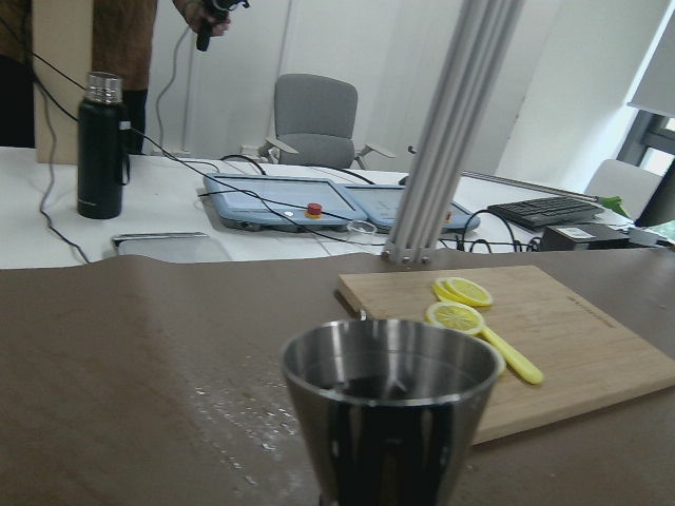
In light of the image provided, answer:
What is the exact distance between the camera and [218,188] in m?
0.95

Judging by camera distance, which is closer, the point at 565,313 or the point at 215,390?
the point at 215,390

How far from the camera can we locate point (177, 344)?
0.41 meters

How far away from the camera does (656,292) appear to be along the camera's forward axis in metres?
0.79

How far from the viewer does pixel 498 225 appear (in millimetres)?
1196

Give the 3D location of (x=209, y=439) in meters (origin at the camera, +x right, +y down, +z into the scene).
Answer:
(-0.089, 0.126, 0.337)

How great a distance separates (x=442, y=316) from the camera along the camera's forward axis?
51.7 centimetres

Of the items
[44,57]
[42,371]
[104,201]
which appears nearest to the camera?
[42,371]

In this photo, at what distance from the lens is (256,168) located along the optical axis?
1130mm

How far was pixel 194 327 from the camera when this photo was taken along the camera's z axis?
1.441 ft

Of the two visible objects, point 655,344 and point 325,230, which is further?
point 325,230

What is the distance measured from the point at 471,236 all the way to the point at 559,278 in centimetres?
34.6

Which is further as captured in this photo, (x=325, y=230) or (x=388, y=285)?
(x=325, y=230)

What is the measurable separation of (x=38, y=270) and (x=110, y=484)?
249 mm

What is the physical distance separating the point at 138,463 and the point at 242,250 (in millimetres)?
513

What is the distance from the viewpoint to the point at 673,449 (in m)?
0.44

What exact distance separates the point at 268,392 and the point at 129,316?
0.478 ft

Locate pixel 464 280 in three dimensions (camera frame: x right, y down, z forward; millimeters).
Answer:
(157, 31, 610)

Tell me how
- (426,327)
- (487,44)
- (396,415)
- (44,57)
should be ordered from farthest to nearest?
(44,57) > (487,44) > (426,327) > (396,415)

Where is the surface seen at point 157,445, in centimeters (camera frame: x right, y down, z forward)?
(-11.9, 12.5, 32.4)

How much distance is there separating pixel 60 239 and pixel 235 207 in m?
0.29

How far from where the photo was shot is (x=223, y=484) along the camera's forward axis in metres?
0.31

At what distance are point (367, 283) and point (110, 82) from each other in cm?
48.0
